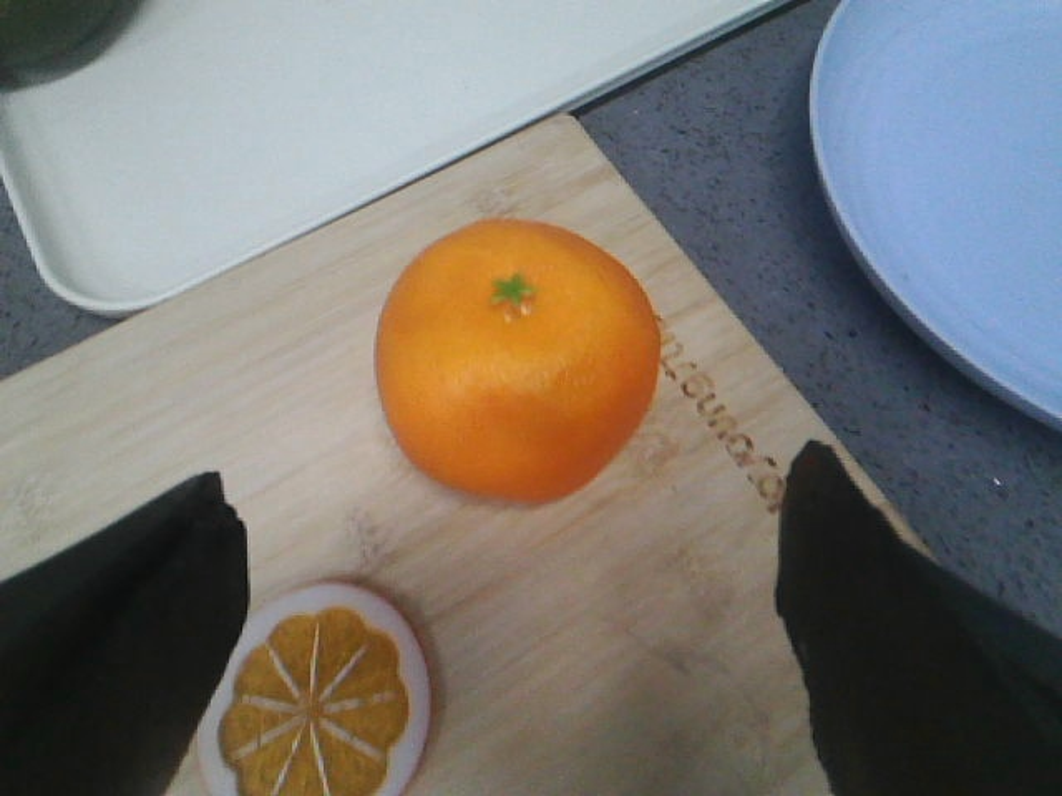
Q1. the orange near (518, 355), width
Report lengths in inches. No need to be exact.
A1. I'd say 3 in.

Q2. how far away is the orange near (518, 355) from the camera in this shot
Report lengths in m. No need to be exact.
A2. About 0.19 m from the camera.

